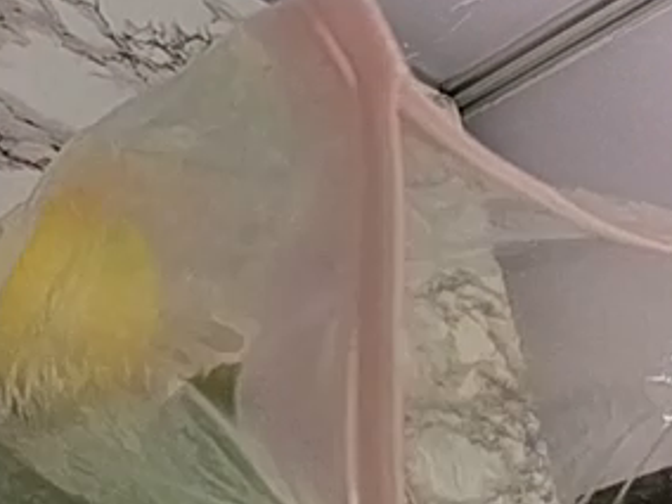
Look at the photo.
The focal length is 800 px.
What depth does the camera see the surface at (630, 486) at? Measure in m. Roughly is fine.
0.17
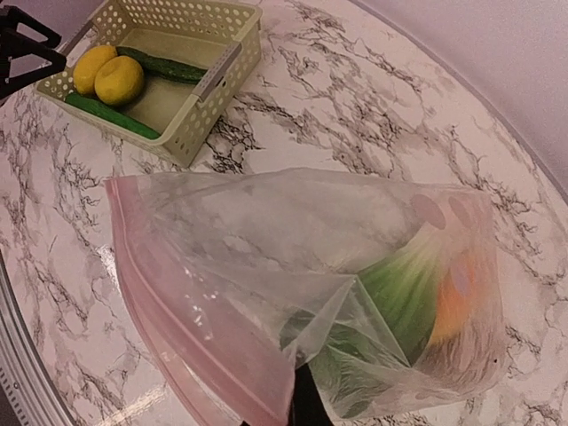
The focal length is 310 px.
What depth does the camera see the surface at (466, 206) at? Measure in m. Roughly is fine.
0.30
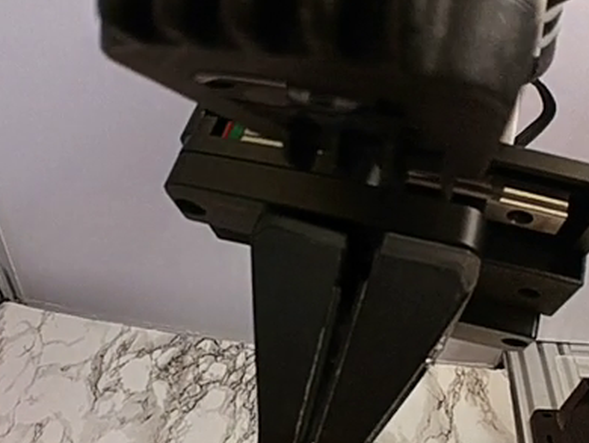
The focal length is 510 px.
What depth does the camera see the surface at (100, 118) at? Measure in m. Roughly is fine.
0.53
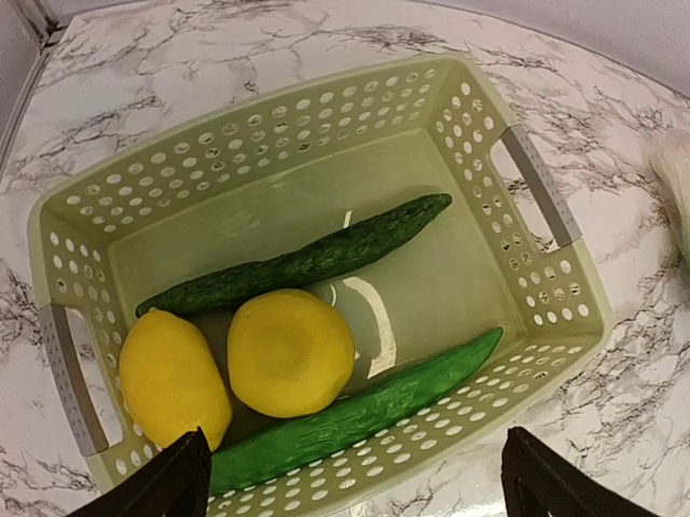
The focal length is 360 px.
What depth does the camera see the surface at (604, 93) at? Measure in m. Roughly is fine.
0.34
